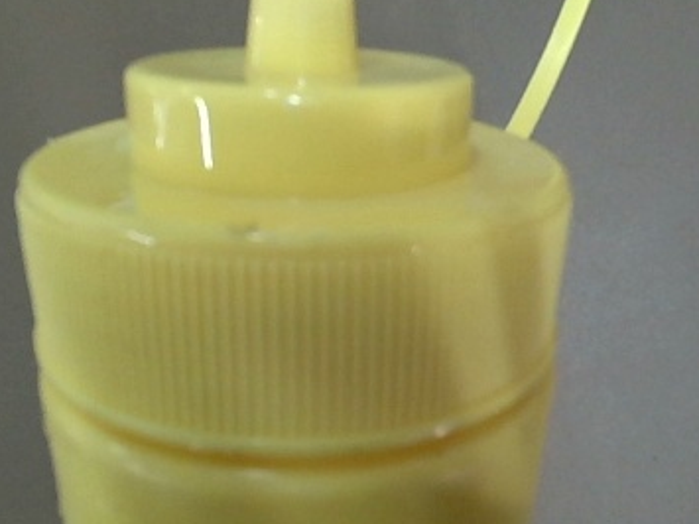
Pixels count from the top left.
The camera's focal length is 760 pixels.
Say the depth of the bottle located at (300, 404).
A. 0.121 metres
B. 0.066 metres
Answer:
B
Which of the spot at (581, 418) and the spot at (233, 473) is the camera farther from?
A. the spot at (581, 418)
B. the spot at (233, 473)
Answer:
A
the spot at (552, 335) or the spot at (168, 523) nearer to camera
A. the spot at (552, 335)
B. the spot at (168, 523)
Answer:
B
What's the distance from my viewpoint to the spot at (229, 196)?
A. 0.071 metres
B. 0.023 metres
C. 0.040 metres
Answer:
A
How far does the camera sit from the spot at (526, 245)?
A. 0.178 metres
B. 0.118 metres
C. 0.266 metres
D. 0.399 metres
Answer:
C
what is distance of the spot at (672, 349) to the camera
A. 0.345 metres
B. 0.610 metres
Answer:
A
